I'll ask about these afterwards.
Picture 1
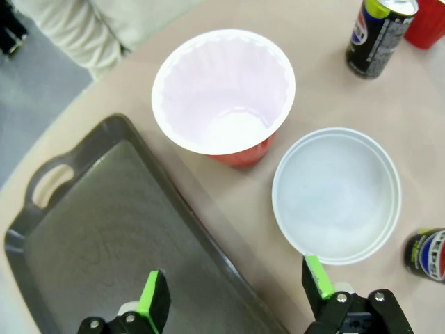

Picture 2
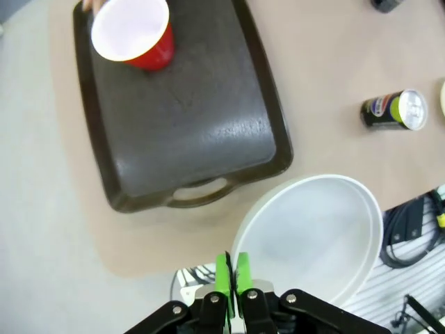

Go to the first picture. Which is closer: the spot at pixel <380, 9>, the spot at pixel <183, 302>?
The spot at pixel <380, 9> is closer.

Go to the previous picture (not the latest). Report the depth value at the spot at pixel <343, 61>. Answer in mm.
I'd say 240 mm.

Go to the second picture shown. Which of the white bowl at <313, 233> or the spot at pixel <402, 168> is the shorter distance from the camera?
The nearer one is the white bowl at <313, 233>.

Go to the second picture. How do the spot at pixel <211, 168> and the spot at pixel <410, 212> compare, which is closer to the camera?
That would be the spot at pixel <211, 168>.

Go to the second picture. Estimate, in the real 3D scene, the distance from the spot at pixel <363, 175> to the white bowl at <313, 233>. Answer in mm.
I get 241 mm.

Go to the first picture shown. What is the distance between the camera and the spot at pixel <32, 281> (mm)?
Its depth is about 263 mm.

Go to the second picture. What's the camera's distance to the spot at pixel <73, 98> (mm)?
I'd say 349 mm.

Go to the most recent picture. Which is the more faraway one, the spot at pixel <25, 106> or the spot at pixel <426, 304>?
The spot at pixel <426, 304> is the more distant one.

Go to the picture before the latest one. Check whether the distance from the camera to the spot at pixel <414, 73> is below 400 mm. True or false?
True

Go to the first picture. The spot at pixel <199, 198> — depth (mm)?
Depth: 247 mm.

